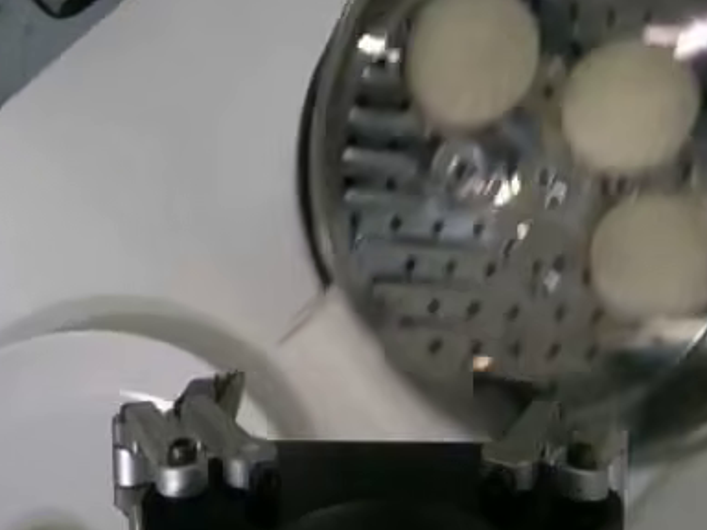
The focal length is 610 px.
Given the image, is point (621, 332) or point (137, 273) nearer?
point (621, 332)

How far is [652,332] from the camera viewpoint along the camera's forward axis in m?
0.370

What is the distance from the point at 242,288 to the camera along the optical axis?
1.581 ft

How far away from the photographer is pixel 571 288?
36.6 centimetres

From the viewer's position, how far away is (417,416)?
1.001 ft

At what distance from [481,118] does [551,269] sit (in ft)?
0.321

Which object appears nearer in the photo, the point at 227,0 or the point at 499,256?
the point at 499,256

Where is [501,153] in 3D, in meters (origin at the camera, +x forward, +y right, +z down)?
(0.357, 0.086, -0.065)

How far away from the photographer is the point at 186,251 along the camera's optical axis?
1.555 ft

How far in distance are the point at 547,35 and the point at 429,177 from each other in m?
0.111

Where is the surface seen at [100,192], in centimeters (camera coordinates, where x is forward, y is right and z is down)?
(46.3, -19.6, -5.6)

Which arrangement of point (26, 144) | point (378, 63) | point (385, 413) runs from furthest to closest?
point (26, 144) > point (378, 63) > point (385, 413)

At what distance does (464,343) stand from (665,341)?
4.83 inches

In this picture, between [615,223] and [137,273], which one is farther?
[137,273]

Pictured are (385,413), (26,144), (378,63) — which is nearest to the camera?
(385,413)

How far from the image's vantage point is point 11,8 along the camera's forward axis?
924 millimetres

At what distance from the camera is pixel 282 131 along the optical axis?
488 mm

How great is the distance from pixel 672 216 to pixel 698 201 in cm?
5.9

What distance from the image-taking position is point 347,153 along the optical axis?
34.0 cm

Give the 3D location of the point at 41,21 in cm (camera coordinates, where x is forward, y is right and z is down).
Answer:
(92.0, -48.8, -38.1)

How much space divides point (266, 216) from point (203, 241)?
53 millimetres

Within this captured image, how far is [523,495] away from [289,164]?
1.236 ft

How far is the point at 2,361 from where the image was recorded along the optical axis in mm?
435
